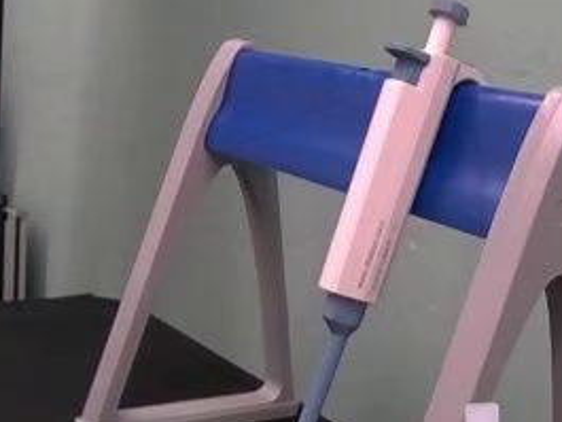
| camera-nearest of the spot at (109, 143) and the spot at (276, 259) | The spot at (276, 259) |
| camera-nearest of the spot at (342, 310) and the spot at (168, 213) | The spot at (342, 310) |
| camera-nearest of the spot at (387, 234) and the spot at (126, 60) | The spot at (387, 234) |
